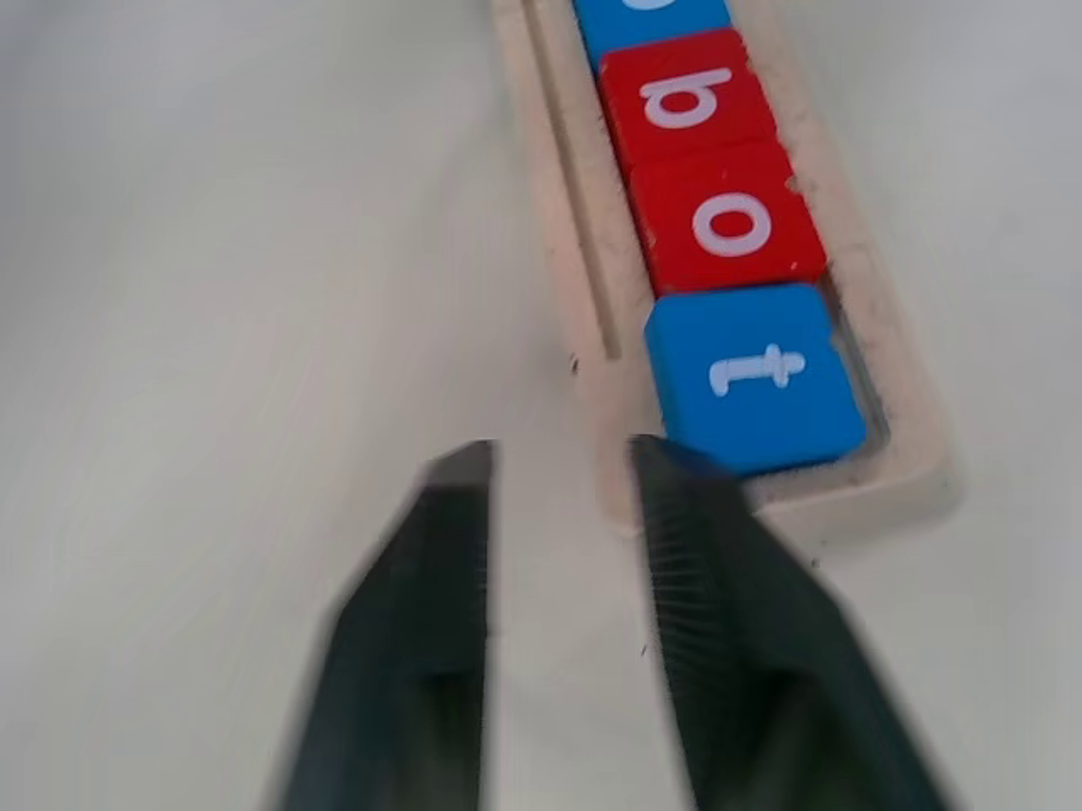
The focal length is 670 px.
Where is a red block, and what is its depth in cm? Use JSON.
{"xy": [722, 218], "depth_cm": 11.9}
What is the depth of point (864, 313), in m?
0.117
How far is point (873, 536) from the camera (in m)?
0.117
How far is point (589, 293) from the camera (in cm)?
12.4
